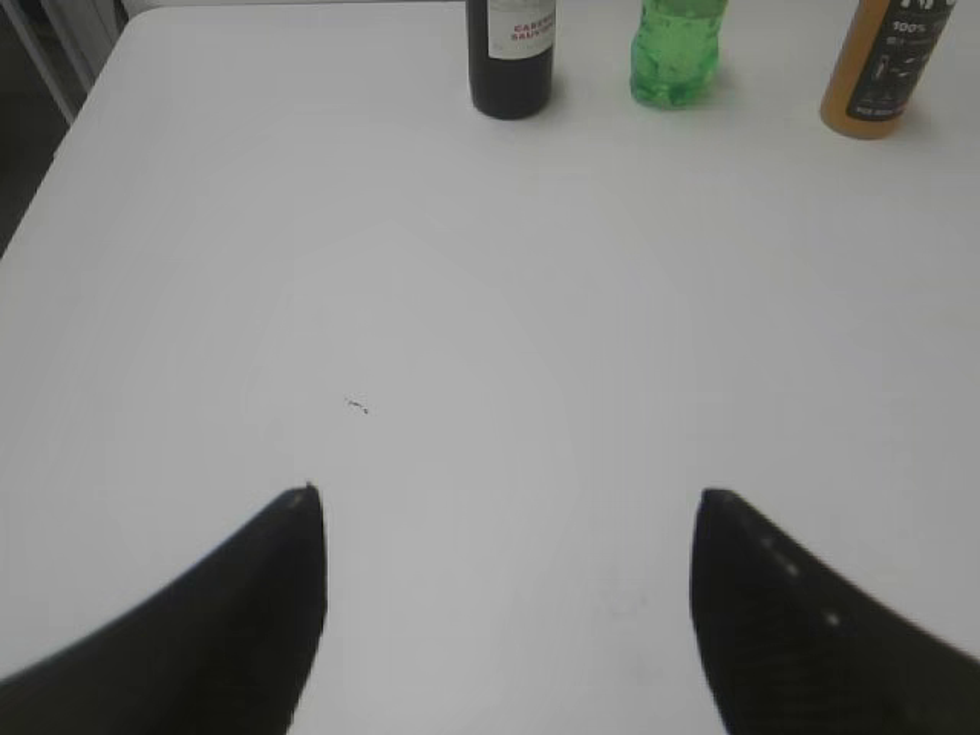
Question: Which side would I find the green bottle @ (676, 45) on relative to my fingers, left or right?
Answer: right

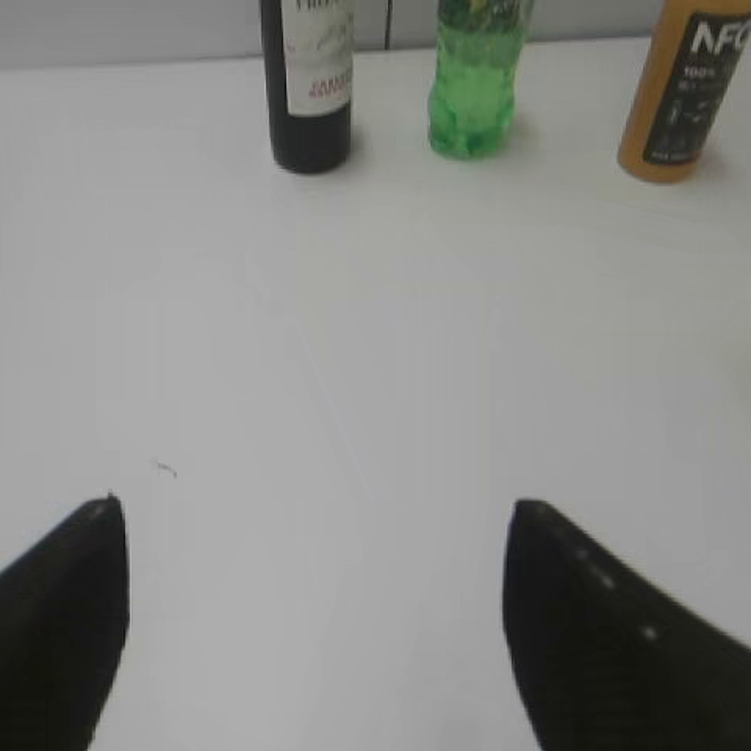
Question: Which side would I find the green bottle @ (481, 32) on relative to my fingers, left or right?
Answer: right

